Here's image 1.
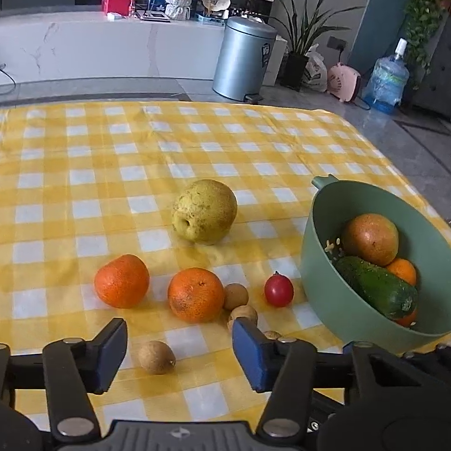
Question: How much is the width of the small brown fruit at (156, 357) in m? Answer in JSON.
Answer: {"estimate_m": 0.027}

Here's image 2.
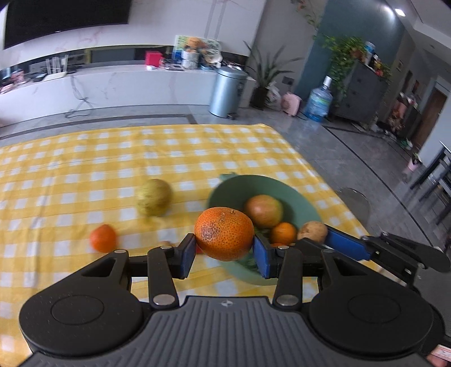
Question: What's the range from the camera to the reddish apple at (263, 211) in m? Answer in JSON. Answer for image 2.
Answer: {"estimate_m": 0.340}

